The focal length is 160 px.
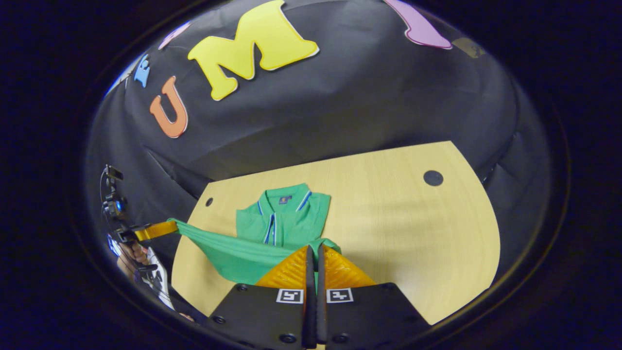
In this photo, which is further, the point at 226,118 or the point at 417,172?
the point at 226,118

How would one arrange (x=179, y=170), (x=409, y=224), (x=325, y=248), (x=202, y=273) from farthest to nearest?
(x=179, y=170)
(x=202, y=273)
(x=409, y=224)
(x=325, y=248)

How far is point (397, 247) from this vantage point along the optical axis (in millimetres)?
241

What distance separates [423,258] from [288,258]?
26.1cm

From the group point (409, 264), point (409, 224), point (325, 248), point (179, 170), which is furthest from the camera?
point (179, 170)

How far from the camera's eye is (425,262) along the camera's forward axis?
19.1 centimetres

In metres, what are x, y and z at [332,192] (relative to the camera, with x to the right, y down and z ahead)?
(0.053, 0.039, 0.409)

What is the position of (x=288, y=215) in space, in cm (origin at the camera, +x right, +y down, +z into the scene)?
(-6.1, 10.8, 39.4)

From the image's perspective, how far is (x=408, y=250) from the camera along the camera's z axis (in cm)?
22.7

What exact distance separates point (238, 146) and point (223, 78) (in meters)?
0.27

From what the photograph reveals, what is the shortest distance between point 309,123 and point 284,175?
0.23 meters

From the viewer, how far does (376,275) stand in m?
0.22

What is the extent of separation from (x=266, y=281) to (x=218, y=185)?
0.74 m

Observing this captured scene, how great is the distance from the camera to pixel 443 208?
0.806ft

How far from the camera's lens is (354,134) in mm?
413

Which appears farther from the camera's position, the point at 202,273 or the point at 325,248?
the point at 202,273

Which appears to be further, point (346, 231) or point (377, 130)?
point (377, 130)

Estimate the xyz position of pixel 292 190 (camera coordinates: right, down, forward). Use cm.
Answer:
(-5.8, 3.8, 46.1)

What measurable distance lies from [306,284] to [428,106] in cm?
48.1

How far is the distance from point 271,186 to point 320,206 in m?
0.21

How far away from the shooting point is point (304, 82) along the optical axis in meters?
0.31

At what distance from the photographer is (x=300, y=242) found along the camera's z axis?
12.59 inches

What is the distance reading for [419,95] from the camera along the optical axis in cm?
27.2
